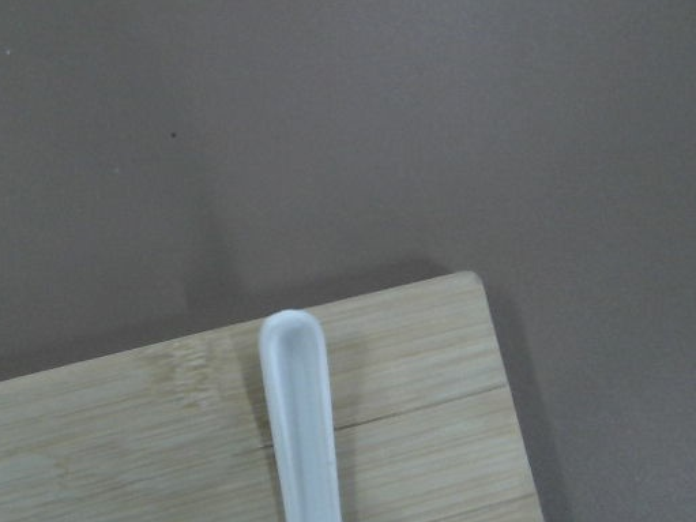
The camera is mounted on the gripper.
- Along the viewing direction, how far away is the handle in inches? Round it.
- Approximately 6 inches
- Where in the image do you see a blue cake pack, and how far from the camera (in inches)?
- Not found
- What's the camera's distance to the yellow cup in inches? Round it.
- No yellow cup visible
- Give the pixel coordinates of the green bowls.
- No green bowls visible
